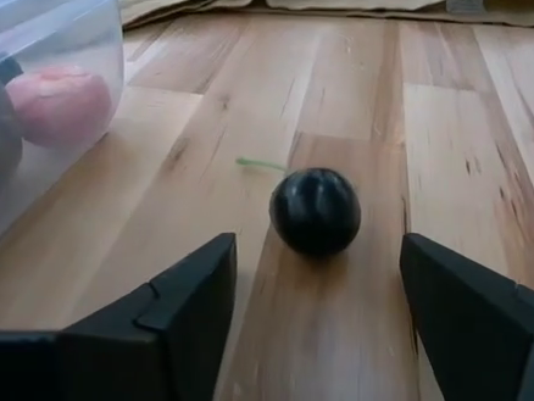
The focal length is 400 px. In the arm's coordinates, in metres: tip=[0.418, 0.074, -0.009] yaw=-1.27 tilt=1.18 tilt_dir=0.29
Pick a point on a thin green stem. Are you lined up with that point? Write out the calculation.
Thin green stem: pixel (263, 163)
Where the gripper would land, going straight down: (326, 253)
Error right in the picture ≈ -0.020 m
Error up in the picture ≈ 0.042 m
Picture right, in the arm's axes = (cos(yaw), sin(yaw)) = (cos(-1.27), sin(-1.27)) = (0.296, -0.955)
Picture up, in the arm's axes = (-sin(yaw), cos(yaw)) = (0.955, 0.296)
Move = error right × picture right + error up × picture up = -0.020 × (0.296, -0.955) + 0.042 × (0.955, 0.296) = (0.034, 0.032) m
New position = tip + move = (0.418, 0.074) + (0.034, 0.032) = (0.452, 0.106) m
Length of the move = √(0.034² + 0.032²) = 0.047 m
Lined up (within 0.02 m)? 0.047 ≥ 0.02, so no
